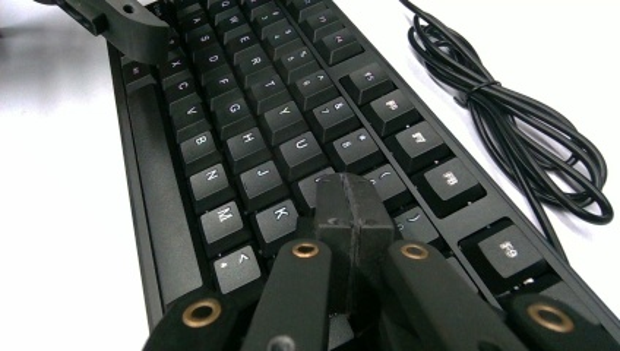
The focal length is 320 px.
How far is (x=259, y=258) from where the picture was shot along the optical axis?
0.362 feet

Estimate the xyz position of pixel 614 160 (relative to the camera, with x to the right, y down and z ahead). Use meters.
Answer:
(0.124, -0.006, 0.128)

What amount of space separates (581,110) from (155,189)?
0.620 ft

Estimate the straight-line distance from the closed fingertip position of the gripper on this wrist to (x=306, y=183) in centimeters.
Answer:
1.2

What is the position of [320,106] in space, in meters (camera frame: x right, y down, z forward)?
(0.005, -0.029, 0.135)

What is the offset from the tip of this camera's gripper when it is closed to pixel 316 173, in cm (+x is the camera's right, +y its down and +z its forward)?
(-0.6, -0.7, 0.7)

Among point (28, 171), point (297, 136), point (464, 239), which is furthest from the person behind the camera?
point (28, 171)

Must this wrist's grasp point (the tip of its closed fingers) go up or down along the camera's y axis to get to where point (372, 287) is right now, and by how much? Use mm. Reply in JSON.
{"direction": "down", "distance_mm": 19}

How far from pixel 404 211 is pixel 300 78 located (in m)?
0.079

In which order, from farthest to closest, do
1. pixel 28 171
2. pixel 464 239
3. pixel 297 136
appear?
pixel 28 171 → pixel 297 136 → pixel 464 239

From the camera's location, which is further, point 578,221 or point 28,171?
point 28,171

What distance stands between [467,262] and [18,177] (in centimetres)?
21.6

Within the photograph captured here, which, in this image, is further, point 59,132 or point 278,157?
point 59,132

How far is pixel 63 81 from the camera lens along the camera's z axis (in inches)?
7.97

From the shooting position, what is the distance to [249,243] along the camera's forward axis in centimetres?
11.3

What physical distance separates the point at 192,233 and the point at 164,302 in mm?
25

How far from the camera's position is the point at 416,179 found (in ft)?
0.376

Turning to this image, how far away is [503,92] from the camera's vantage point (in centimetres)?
13.8

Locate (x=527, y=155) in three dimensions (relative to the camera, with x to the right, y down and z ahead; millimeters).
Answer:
(85, -8, 124)

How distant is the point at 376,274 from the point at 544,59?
15.7cm

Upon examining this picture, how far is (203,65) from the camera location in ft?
0.531

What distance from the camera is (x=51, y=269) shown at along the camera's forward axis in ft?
0.455

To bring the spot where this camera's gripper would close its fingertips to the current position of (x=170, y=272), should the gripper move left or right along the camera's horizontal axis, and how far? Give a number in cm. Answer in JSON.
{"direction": "left", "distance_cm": 5.8}

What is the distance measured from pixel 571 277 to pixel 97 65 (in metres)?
0.264

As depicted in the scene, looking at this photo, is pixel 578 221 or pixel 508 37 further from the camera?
pixel 508 37

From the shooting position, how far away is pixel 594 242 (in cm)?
11.4

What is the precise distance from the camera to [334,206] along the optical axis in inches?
3.05
